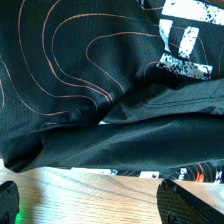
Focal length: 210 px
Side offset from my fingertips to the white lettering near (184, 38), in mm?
It comes to 75 millimeters right.
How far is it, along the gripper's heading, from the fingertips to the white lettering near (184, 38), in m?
I'd say 0.101 meters.
